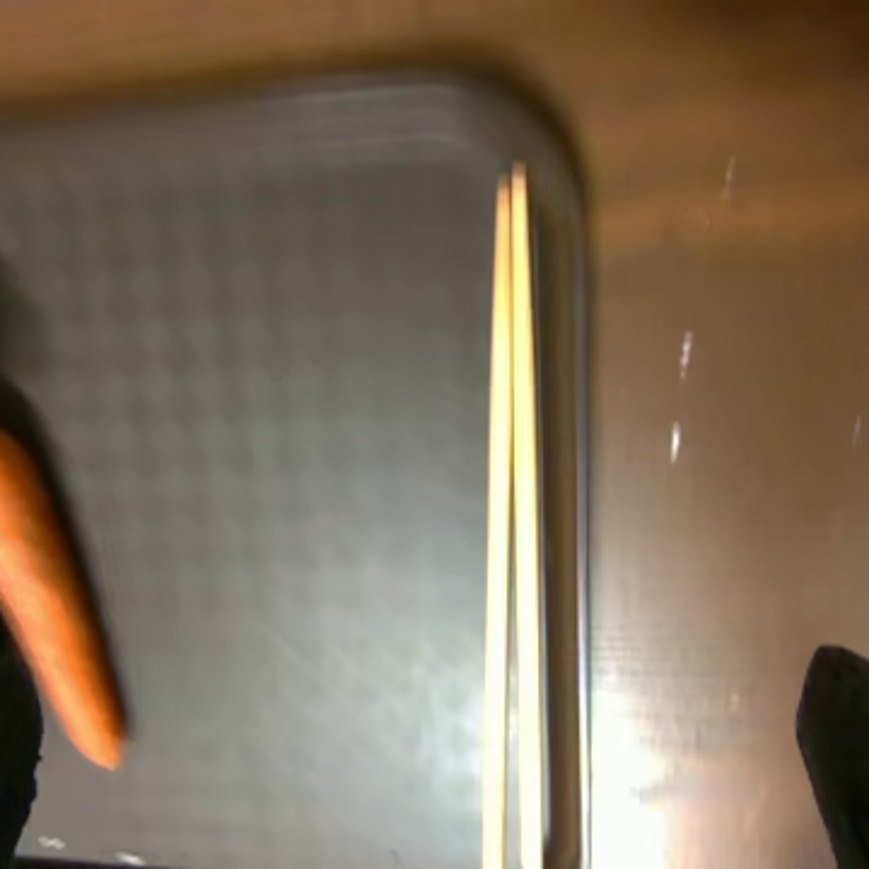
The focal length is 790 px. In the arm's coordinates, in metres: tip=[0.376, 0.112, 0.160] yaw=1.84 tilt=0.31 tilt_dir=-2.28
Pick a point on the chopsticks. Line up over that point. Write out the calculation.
Chopsticks: pixel (517, 483)
Where the gripper would land: (491, 454)
Error right in the image ≈ 0.009 m
Error up in the image ≈ -0.010 m
Image right, in the arm's axes = (cos(yaw), sin(yaw)) = (cos(1.84), sin(1.84)) = (-0.266, 0.964)
Image up, in the arm's axes = (-sin(yaw), cos(yaw)) = (-0.964, -0.266)
Move = error right · image right + error up · image up = 0.009 · (-0.266, 0.964) + (-0.010) · (-0.964, -0.266) = (0.007, 0.011) m
Goal = tip + move = (0.376, 0.112) + (0.007, 0.011) = (0.383, 0.123) m
Distance to move = √(0.007² + 0.011²) = 0.013 m
Lined up already (within 0.02 m)? 0.013 < 0.02, so yes
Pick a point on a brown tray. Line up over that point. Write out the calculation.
Brown tray: pixel (288, 363)
Where the gripper would land: (491, 454)
Error right in the image ≈ -0.068 m
Error up in the image ≈ 0.027 m
Image right, in the arm's axes = (cos(yaw), sin(yaw)) = (cos(1.84), sin(1.84)) = (-0.266, 0.964)
Image up, in the arm's axes = (-sin(yaw), cos(yaw)) = (-0.964, -0.266)
Move = error right · image right + error up · image up = -0.068 · (-0.266, 0.964) + 0.027 · (-0.964, -0.266) = (-0.008, -0.073) m
Goal = tip + move = (0.376, 0.112) + (-0.008, -0.073) = (0.368, 0.039) m
Distance to move = √((-0.008)² + (-0.073)²) = 0.073 m
Lined up already (within 0.02 m)? 0.073 ≥ 0.02, so no
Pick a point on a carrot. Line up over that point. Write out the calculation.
Carrot: pixel (32, 592)
Where the gripper would land: (491, 454)
Error right in the image ≈ -0.154 m
Error up in the image ≈ -0.052 m
Image right, in the arm's axes = (cos(yaw), sin(yaw)) = (cos(1.84), sin(1.84)) = (-0.266, 0.964)
Image up, in the arm's axes = (-sin(yaw), cos(yaw)) = (-0.964, -0.266)
Move = error right · image right + error up · image up = -0.154 · (-0.266, 0.964) + (-0.052) · (-0.964, -0.266) = (0.091, -0.135) m
Goal = tip + move = (0.376, 0.112) + (0.091, -0.135) = (0.467, -0.023) m
Distance to move = √(0.091² + (-0.135)²) = 0.163 m
Lined up already (within 0.02 m)? 0.163 ≥ 0.02, so no
